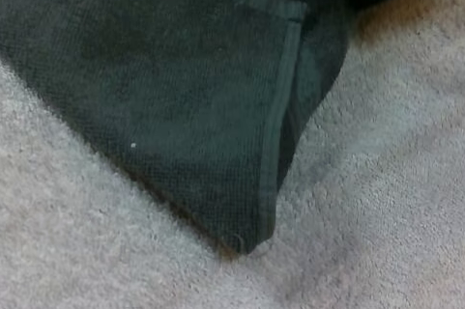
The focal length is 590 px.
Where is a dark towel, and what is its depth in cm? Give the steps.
Position in the image: (186, 44)
Edges: (9, 64), (340, 64)
Span in the image = 340 - 9 = 331 px
Real span ≈ 18.1 cm
Depth = focal length × real span / span in the image = 590 × 18.1 / 331 = 32.3 cm
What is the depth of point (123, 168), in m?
0.294
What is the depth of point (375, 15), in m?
0.386
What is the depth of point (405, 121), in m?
0.357
